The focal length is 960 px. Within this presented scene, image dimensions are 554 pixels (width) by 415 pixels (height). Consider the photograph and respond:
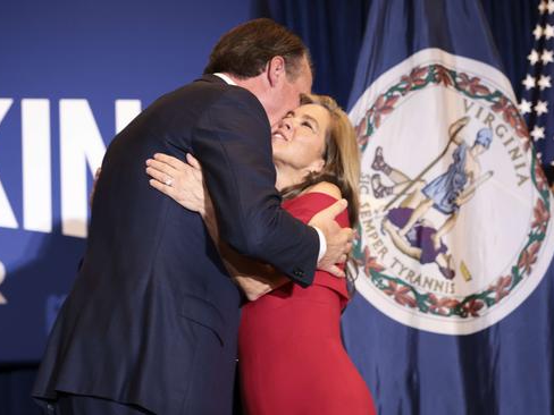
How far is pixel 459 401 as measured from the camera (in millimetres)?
3926

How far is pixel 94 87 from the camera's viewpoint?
4043 millimetres

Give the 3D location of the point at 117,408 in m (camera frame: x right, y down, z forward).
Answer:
(-0.33, 0.42, 2.00)

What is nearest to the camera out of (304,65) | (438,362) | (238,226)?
(238,226)

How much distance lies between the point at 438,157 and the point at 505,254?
0.49m

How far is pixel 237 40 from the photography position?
238 cm

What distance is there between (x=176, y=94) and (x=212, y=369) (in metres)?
0.63

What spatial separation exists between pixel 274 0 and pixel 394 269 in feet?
4.26

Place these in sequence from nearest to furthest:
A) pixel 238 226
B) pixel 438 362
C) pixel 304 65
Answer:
pixel 238 226 → pixel 304 65 → pixel 438 362

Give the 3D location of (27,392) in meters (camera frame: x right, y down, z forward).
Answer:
(-1.02, 0.76, 3.92)

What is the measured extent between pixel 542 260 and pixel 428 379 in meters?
0.68

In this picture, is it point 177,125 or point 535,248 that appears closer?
point 177,125

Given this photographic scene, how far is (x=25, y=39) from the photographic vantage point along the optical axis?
13.3 ft

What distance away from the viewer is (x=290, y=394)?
2.50 m

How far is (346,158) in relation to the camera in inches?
114

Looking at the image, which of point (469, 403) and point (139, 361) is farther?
point (469, 403)

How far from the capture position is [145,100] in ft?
13.4

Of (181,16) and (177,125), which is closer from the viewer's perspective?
(177,125)

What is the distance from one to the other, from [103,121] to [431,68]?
1.39 metres

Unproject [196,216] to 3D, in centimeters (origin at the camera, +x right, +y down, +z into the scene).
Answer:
(-18, 2, 212)

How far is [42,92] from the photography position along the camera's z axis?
4.00m

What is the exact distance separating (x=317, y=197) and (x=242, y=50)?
53 cm

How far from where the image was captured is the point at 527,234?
13.0 ft
